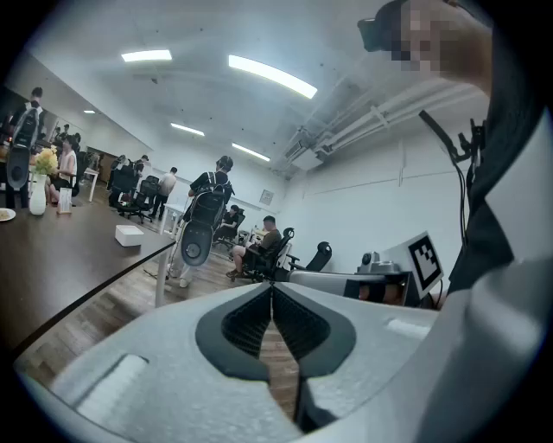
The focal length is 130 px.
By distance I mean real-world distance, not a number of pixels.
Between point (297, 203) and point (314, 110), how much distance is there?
2.568 meters

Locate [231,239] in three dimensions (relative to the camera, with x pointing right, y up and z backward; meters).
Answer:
(-1.135, -0.508, -3.406)

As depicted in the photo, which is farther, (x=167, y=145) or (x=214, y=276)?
(x=167, y=145)

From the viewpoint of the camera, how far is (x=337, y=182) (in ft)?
8.112

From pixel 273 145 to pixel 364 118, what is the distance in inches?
117.30

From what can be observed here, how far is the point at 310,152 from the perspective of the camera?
2.687 meters

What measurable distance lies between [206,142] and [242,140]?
5.185 ft

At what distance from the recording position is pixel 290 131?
293.9 centimetres

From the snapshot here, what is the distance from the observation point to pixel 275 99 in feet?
6.742

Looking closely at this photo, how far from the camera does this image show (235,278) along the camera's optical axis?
79.01 inches

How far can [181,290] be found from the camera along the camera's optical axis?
50.17 inches

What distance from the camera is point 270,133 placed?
3.273m

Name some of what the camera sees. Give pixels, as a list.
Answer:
- box (130,235)

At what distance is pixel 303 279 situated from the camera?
12.0 centimetres

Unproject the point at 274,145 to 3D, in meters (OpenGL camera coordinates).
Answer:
(0.033, 2.343, -3.777)

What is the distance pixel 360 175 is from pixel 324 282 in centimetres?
244.5

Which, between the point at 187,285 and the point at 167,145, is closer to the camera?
the point at 187,285
